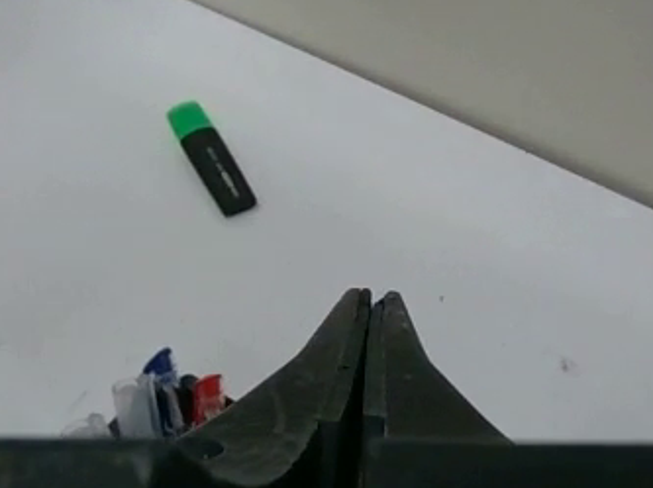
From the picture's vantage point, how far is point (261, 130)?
0.566 m

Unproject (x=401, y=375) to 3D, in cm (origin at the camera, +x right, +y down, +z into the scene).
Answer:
(1.0, 1.7, 10.1)

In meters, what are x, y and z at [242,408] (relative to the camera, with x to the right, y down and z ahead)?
(-0.010, 0.019, 0.093)

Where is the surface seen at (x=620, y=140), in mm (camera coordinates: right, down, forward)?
(193, -68, 486)

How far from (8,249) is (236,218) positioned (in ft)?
0.460

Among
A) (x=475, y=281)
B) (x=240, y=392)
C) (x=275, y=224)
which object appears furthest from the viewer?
(x=275, y=224)

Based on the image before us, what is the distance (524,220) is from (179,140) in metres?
0.244

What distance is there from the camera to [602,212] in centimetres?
49.9

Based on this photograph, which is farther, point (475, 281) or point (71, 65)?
point (71, 65)

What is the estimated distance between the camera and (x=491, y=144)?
1.796 ft

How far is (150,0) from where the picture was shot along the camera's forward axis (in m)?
0.682

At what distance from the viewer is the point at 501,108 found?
536 mm

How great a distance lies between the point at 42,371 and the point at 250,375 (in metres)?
0.113

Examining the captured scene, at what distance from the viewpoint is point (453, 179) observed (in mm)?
524

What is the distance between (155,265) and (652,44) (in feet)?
1.065

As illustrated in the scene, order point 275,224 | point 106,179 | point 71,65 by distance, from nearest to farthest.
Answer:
point 275,224 → point 106,179 → point 71,65

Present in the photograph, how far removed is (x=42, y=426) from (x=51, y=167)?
0.201 m

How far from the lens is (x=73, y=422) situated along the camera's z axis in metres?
0.417

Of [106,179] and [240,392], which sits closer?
[240,392]

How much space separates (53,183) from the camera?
53.6 cm

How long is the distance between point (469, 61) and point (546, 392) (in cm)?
23.7

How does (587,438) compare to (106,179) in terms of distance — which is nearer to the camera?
(587,438)

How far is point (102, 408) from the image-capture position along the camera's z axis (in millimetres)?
422
